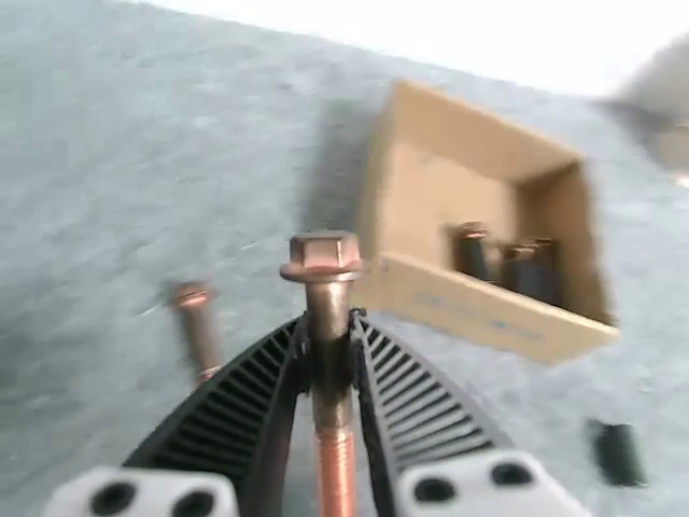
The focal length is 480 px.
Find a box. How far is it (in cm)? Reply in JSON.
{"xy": [450, 164], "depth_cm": 38.0}
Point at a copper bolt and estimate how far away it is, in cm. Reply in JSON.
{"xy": [324, 257], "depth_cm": 10.7}
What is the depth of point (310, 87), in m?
0.379
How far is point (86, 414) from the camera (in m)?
0.214
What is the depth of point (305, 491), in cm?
22.7
